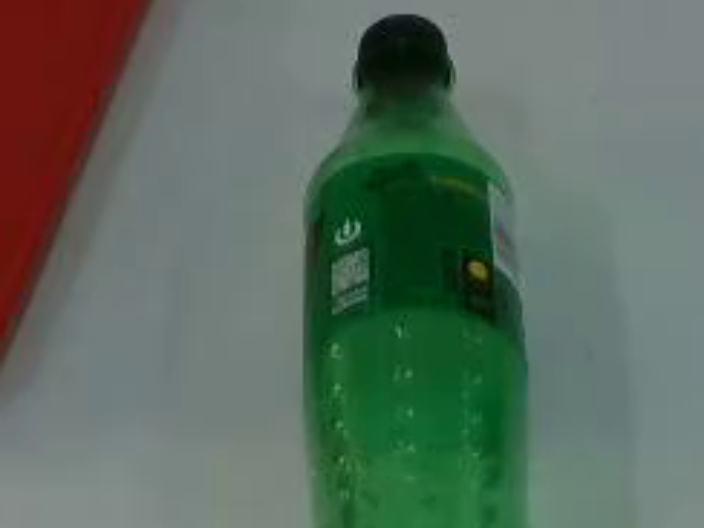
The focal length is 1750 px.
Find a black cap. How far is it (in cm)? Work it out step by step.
Pixel: (399, 50)
Opposite edges: (359, 51), (445, 51)
Size in the image = 445 - 359 = 86 px
True size: about 2.7 cm
Depth = focal length * true size / size in the image = 1750 * 2.7 / 86 = 54.9 cm
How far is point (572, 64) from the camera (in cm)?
59.8
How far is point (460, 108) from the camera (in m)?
0.588
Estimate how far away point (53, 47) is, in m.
0.620
